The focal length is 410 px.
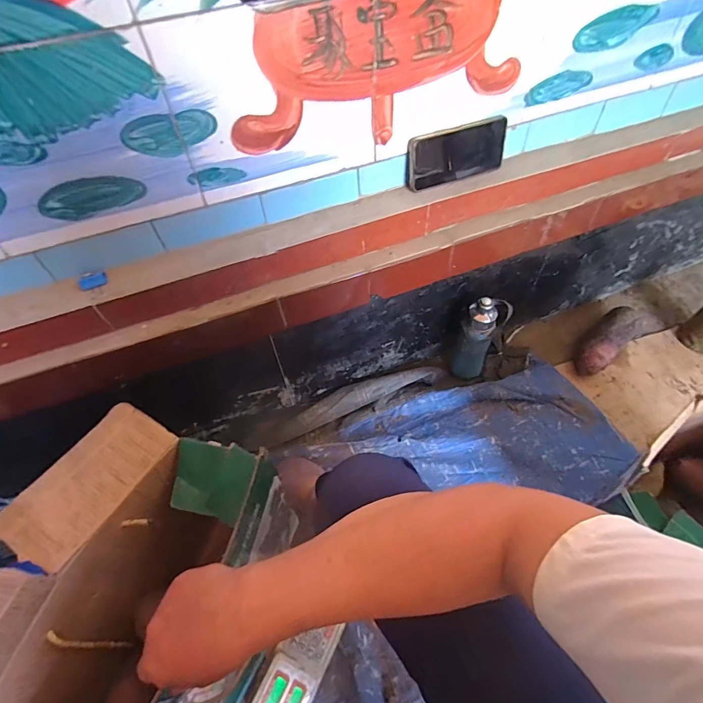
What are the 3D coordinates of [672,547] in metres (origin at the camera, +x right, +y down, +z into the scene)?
(0.172, 0.105, 0.219)

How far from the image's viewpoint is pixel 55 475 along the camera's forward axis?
466 millimetres

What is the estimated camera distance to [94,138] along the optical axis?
43.5 cm

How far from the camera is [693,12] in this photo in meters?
0.556

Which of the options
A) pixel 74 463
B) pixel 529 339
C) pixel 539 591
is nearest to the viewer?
pixel 539 591

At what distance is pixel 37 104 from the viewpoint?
15.59 inches

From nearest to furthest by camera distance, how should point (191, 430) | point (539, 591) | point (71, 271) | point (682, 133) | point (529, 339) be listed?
1. point (539, 591)
2. point (71, 271)
3. point (682, 133)
4. point (191, 430)
5. point (529, 339)

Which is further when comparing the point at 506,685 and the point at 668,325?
the point at 668,325

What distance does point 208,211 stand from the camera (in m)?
0.551

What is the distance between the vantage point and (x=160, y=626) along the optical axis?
313 millimetres

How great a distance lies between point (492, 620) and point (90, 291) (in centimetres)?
60.1

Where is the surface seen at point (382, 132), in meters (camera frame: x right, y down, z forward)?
(0.042, -0.297, 0.551)

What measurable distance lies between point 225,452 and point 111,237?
31.9cm

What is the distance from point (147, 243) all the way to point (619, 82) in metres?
0.732

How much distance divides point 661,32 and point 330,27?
484 mm

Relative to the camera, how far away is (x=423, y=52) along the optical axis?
0.492 m

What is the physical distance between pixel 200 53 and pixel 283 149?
134mm

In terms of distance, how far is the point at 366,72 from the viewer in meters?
0.486

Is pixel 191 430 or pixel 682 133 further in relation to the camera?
pixel 191 430

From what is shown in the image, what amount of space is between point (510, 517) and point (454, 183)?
0.504m

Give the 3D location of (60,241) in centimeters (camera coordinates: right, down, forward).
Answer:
(-36.6, -13.9, 50.7)

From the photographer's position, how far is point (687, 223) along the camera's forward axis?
0.916 meters
